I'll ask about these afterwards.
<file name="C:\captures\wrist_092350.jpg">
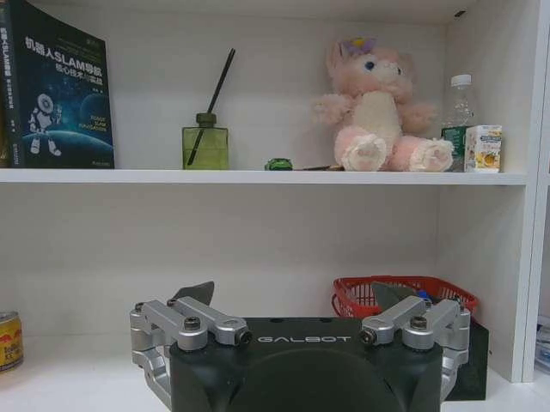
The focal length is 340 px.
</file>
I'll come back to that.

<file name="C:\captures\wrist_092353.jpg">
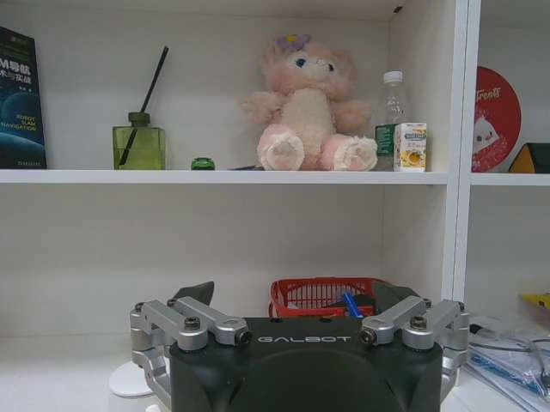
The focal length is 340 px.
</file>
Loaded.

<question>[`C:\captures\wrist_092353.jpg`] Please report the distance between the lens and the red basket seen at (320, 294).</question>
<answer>~749 mm</answer>
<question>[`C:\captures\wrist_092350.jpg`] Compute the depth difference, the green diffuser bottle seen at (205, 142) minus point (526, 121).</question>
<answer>~148 mm</answer>
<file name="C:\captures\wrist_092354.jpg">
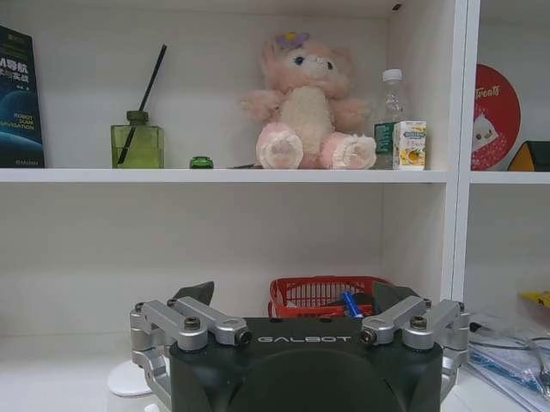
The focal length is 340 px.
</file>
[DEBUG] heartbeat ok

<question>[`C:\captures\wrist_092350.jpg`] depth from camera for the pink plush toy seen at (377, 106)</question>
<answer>~619 mm</answer>
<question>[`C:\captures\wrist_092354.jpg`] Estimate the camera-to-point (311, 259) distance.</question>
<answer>~749 mm</answer>
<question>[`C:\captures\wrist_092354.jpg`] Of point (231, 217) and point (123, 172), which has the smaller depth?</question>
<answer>Point (123, 172)</answer>
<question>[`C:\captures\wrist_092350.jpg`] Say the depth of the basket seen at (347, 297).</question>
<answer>~637 mm</answer>
